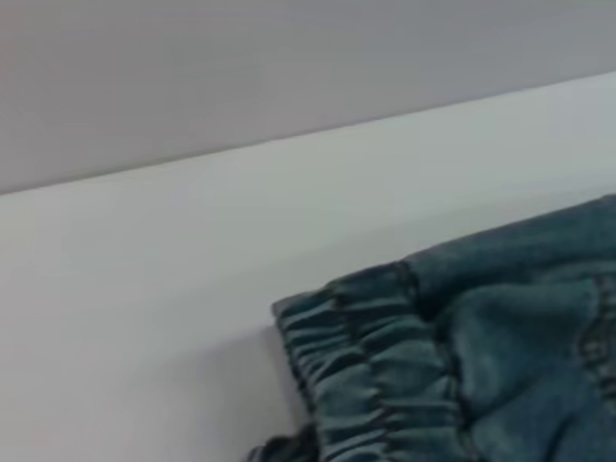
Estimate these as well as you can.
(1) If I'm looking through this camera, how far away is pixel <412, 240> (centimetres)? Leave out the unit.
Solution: 35.3
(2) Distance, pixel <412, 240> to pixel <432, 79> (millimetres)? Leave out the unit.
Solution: 78
